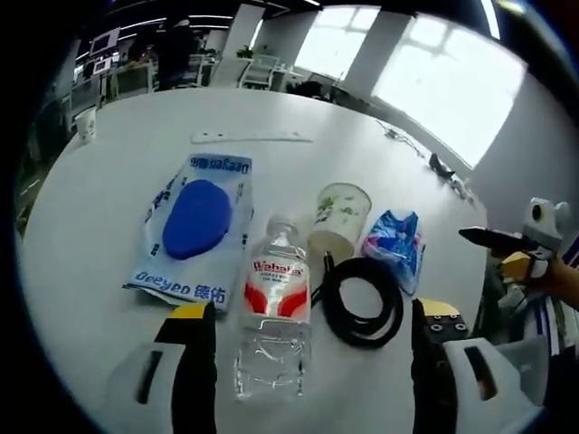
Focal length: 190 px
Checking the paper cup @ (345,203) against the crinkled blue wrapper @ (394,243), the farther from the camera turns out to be the crinkled blue wrapper.
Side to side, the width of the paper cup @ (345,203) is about 0.053 m.
